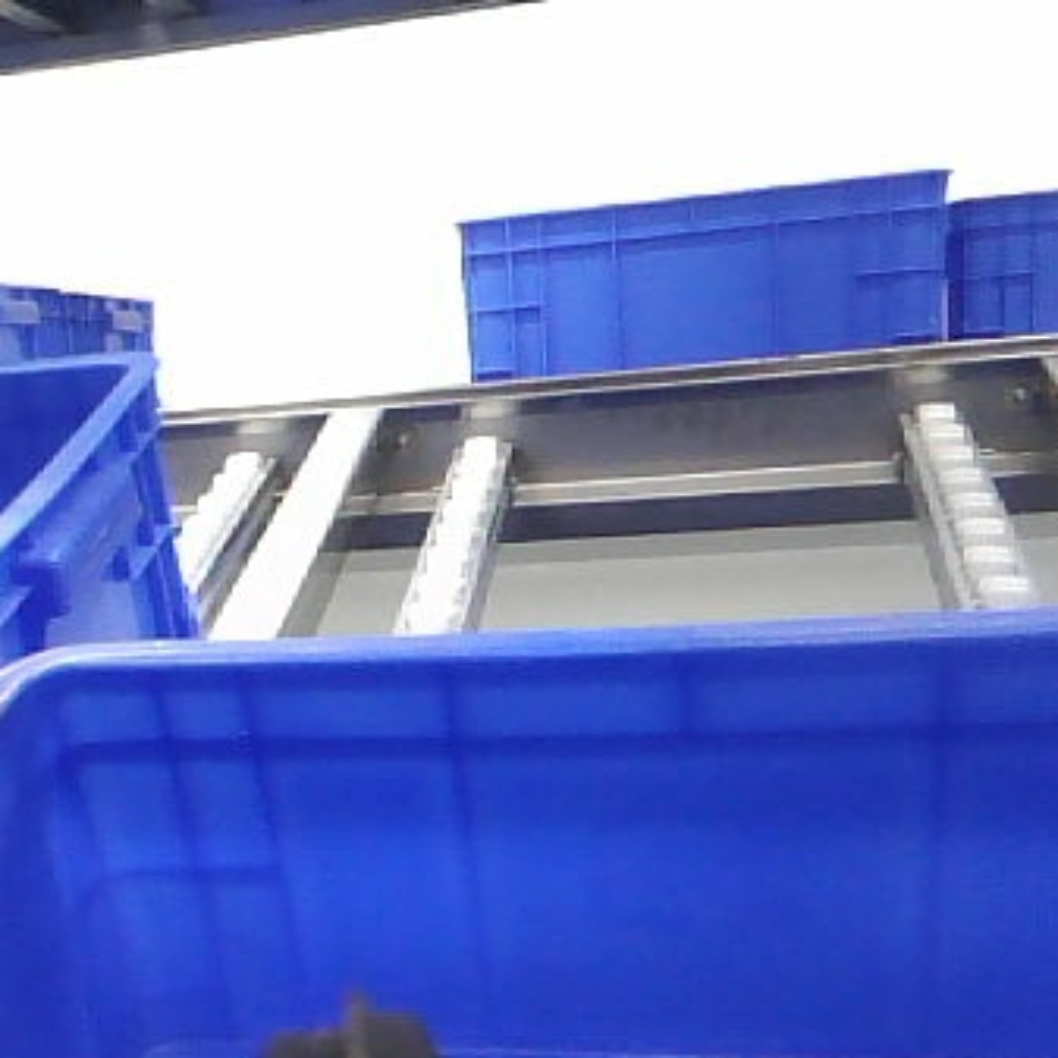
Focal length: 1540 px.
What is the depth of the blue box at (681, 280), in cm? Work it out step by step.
Actual size ≈ 41.7 cm
Opposite edges: (469, 302), (944, 254)
Size in pixels = sqrt((944 - 469)^2 + (302 - 254)^2) = 477 px
Depth = focal length * actual size / size in pixels = 1540 * 41.7 / 477 = 134.6 cm
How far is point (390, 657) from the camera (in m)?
0.464
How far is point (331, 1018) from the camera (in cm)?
54.0
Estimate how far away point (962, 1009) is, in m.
0.489
